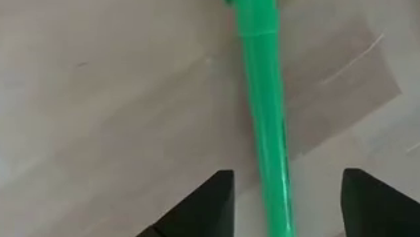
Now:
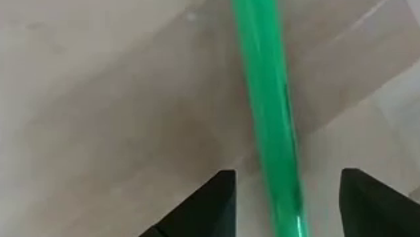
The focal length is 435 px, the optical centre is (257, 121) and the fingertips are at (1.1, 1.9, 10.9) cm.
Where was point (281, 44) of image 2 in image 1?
[280, 88]
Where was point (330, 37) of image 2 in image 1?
[320, 81]
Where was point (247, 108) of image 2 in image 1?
[251, 135]
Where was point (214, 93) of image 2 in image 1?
[223, 123]
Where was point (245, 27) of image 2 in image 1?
[253, 75]
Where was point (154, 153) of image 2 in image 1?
[172, 170]
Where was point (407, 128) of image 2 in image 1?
[379, 154]
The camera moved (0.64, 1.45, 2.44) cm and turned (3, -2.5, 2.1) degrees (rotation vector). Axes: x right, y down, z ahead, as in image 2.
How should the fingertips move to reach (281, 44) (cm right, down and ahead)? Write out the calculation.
Match in image 1: (280, 88)
Lens distortion: small
Without the rotation = (280, 88) rotated by (-3, 2.5, -2.1) degrees = (298, 110)
Disparity in y = 110 - 44 = 66 px
Pixels from centre = 110 - 121 = -11 px
Depth = (focal length * move down - pixels from centre * move ahead) / disparity = (435 * 1.45 - (-11) * 2.44) / 66 = (630.75 - (-26.84)) / 66 = 657.59 / 66 = 10.0 cm
Right of the camera = (x - centre x) * depth / focal length = (281 - 257) * 10.0 / 435 = 0.6 cm
Down from the camera = (y - centre y) * depth / focal length = (44 - 121) * 10.0 / 435 = -1.8 cm
Offset = (right, down, depth) - fingertips = (0.6, -1.8, 10.0) - (1.1, 1.9, 10.9) = (-0.5, -3.7, -0.9) cm
Between the fingers? no
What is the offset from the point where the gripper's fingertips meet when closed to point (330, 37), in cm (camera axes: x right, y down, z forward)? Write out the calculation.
Match in image 1: (320, 81)
Lens distortion: small
Without the rotation = (320, 81) rotated by (-3, 2.5, -2.1) degrees = (338, 101)
Disparity in y = 101 - 37 = 64 px
Pixels from centre = 101 - 121 = -20 px
Depth = (focal length * move down - pixels from centre * move ahead) / disparity = (435 * 1.45 - (-20) * 2.44) / 64 = (630.75 - (-48.8)) / 64 = 679.55 / 64 = 10.6 cm
Right of the camera = (x - centre x) * depth / focal length = (330 - 257) * 10.6 / 435 = 1.8 cm
Down from the camera = (y - centre y) * depth / focal length = (37 - 121) * 10.6 / 435 = -2.0 cm
Offset = (right, down, depth) - fingertips = (1.8, -2.0, 10.6) - (1.1, 1.9, 10.9) = (0.7, -3.9, -0.3) cm
Between the fingers? no
